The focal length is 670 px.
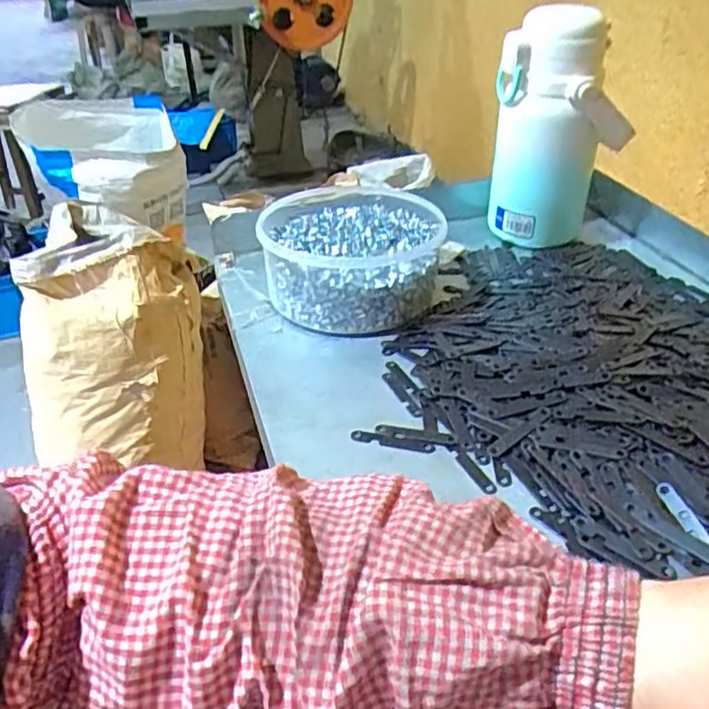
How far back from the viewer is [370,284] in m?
0.502

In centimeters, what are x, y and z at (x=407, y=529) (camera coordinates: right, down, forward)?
(2.0, 6.6, 25.4)

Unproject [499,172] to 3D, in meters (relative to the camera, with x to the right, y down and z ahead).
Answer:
(0.136, -0.170, 0.626)

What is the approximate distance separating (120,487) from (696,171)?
165.1 cm

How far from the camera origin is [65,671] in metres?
0.263

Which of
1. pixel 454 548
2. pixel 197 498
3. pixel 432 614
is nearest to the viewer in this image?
pixel 432 614

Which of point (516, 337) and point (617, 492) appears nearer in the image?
point (617, 492)

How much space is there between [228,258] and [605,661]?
19.20 inches

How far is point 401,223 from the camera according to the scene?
0.560 meters

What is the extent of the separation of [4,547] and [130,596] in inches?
1.91

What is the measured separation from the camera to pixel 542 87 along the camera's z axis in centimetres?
56.1

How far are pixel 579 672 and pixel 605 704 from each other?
0.013 meters

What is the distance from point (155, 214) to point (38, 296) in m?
0.461

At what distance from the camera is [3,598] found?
235 millimetres

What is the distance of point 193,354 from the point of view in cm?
131.3

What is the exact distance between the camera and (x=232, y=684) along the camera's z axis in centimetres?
24.7

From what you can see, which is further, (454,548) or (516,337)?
(516,337)

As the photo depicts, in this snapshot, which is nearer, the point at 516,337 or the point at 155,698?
the point at 155,698

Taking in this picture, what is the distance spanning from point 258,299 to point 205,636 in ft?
1.173

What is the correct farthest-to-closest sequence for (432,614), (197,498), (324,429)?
(324,429) > (197,498) > (432,614)

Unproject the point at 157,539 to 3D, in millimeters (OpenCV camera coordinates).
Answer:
(-78, 73, 264)

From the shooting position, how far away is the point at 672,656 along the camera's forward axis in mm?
219

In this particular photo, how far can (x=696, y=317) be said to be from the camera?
516 mm
